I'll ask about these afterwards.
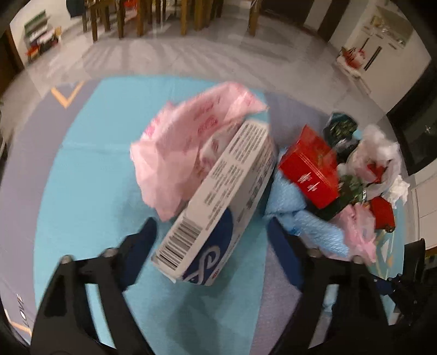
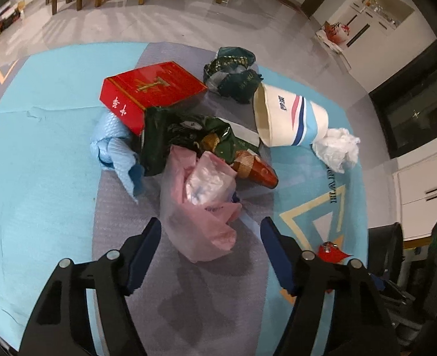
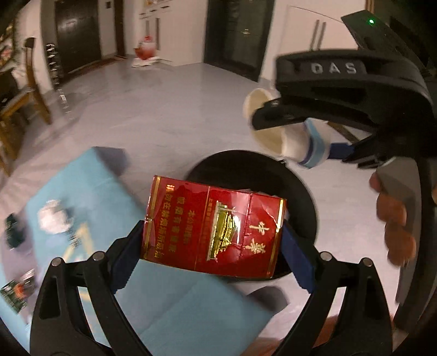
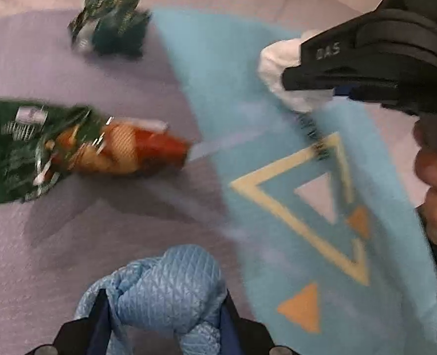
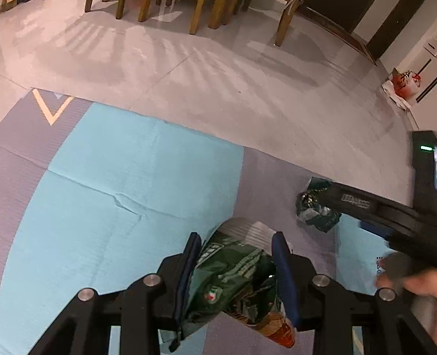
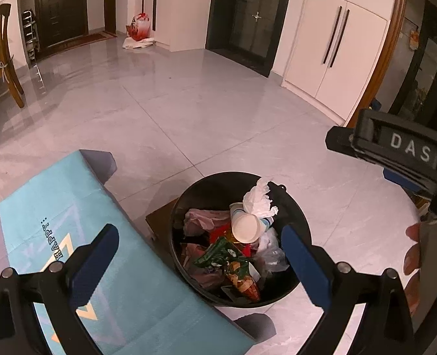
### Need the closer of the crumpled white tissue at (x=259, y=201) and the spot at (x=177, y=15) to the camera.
That would be the crumpled white tissue at (x=259, y=201).

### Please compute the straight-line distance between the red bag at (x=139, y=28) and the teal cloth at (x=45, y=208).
The distance is about 92.8 inches.

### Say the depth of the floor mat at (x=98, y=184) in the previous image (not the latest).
The depth is 9.1 inches.

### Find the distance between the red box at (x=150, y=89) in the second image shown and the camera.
It's about 4.6 inches away.

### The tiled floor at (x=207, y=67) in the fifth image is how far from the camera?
37.1 inches or so.

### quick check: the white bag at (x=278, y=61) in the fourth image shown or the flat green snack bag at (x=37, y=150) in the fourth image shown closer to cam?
It looks like the flat green snack bag is nearer.

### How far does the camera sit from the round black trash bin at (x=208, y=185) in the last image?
Close to 12.5 inches.

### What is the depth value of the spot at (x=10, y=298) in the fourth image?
4.6 inches from the camera.

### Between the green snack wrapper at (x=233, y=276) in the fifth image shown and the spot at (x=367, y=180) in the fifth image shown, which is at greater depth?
It's the spot at (x=367, y=180) in the fifth image shown.

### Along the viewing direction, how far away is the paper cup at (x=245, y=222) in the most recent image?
It's roughly 12.2 inches from the lens.

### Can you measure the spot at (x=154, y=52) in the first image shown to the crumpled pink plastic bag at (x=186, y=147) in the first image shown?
They're about 39.4 inches apart.

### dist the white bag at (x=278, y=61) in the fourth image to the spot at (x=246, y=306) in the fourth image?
About 6.9 inches apart.

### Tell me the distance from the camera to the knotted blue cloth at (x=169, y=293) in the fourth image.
Maybe 3.9 inches.

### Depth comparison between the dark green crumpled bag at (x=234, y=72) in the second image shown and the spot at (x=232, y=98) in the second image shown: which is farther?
The spot at (x=232, y=98) in the second image shown.

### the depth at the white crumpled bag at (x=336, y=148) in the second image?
The depth is 7.3 inches.

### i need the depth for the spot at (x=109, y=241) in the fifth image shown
It's roughly 8.1 inches from the lens.

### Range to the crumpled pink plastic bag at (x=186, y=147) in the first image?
Maybe 4.7 inches.

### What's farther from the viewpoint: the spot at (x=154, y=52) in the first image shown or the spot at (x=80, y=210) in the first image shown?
The farther one is the spot at (x=154, y=52) in the first image shown.

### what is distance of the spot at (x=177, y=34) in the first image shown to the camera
35.0 inches or so.

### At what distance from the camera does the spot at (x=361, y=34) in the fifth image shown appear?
Looks like 111.7 inches.

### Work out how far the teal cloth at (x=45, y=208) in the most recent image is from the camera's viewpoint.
Estimated at 9.7 inches.

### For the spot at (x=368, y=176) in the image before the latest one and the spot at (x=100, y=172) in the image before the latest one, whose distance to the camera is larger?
I think the spot at (x=368, y=176) in the image before the latest one.

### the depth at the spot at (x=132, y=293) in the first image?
The camera is 4.2 inches from the spot at (x=132, y=293) in the first image.

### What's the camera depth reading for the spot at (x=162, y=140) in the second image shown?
Roughly 4.4 inches from the viewpoint.

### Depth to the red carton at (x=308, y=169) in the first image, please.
Its depth is about 4.5 inches.

